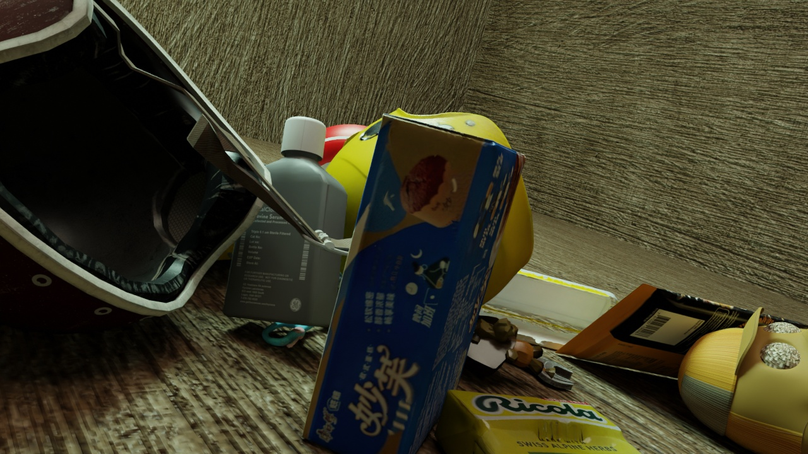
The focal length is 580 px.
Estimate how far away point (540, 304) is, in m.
0.664
